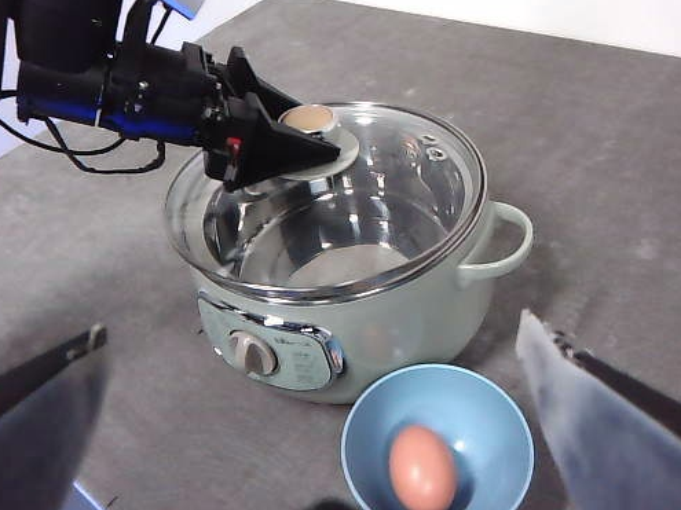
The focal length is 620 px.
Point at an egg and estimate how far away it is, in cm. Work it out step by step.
Location: (424, 469)
Endpoints: (390, 472), (456, 472)
Size in the image = 456 − 390 = 66 px
Physical size ≈ 4.4 cm
Distance = focal length × physical size ÷ size in the image = 620 × 4.4 ÷ 66 = 41.3 cm
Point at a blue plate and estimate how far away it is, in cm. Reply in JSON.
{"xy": [476, 396], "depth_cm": 42.6}
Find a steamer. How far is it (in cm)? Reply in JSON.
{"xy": [421, 320], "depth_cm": 42.1}
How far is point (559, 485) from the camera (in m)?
0.416
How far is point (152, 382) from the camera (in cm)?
52.7
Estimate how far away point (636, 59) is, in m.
0.772
